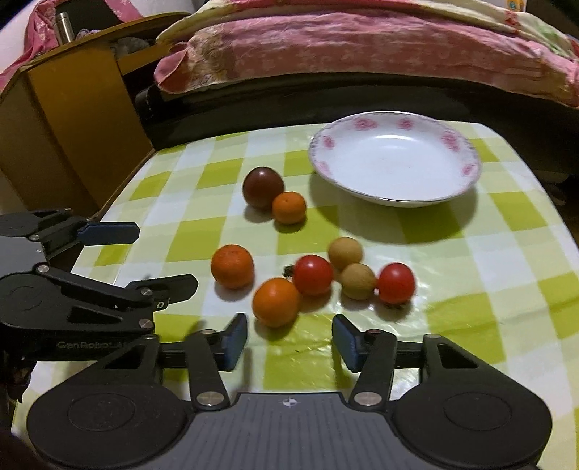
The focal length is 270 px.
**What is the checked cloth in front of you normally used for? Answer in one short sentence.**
It is normally used to cover and protect a table.

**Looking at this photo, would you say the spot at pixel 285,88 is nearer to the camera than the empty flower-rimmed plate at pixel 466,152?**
No

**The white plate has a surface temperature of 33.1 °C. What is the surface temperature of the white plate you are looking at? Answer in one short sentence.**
The white plate's surface temperature is 33.1 °C.

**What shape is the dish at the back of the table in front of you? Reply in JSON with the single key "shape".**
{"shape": "round"}

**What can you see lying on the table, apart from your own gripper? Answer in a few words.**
Fruit-like round items, a plate, a checked cloth

